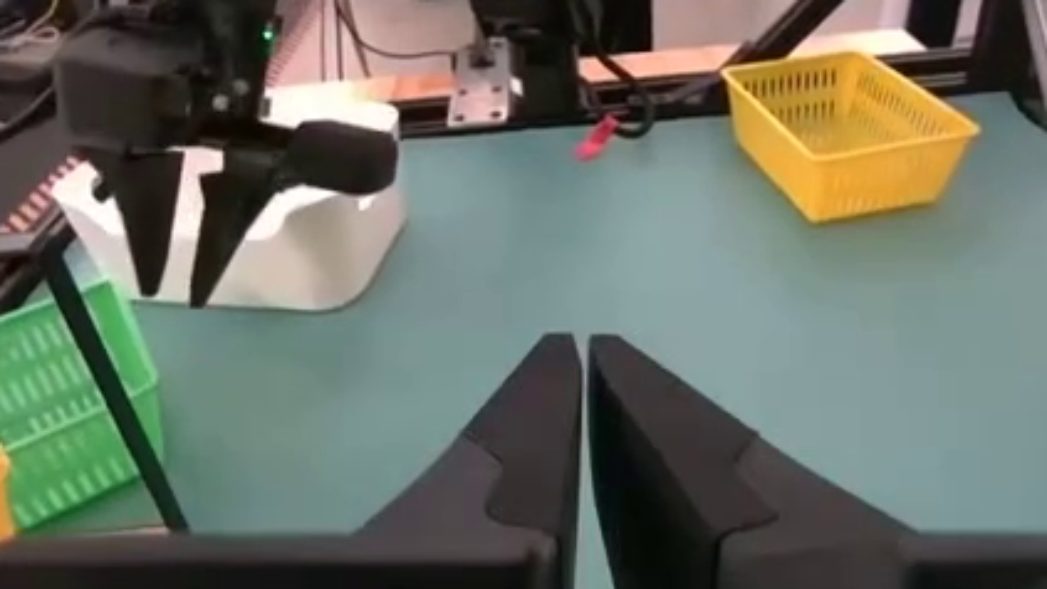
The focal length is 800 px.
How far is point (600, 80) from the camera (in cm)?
68.8
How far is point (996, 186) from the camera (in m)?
0.521
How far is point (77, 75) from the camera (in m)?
0.308
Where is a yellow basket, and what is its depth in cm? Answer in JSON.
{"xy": [884, 157], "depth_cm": 48.3}
